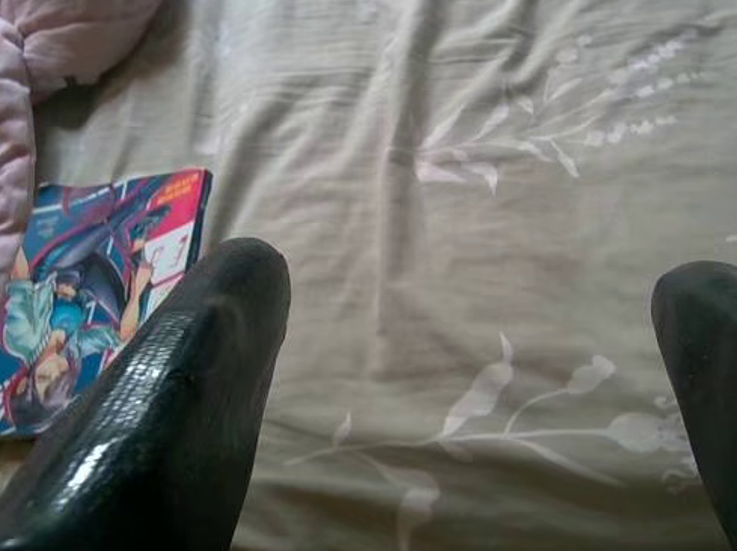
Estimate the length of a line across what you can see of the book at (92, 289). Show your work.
True span ≈ 21.0 cm
Opposite edges: (37, 434), (135, 178)
Apparent span = √((135 - 37)² + (434 - 178)²) = 274 px
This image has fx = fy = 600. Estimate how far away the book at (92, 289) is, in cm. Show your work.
Depth = focal length × true span / apparent span = 600 × 21.0 / 274 = 46.0 cm
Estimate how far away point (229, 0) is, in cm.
60.7
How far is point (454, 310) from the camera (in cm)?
39.2
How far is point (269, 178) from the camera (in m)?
0.48
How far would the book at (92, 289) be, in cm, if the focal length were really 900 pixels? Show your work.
Depth = focal length × true span / apparent span = 900 × 21.0 / 274 = 69.0 cm
